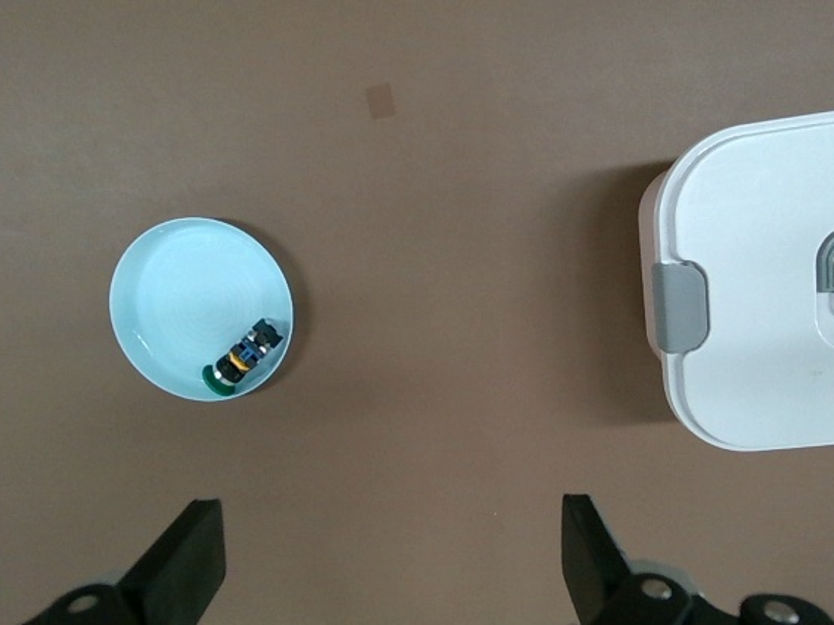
The gripper's remaining advance to be level with the white lidded box seen at (781, 389) is 24.0 cm.
Horizontally, the white lidded box seen at (781, 389) is offset from the gripper to the right.
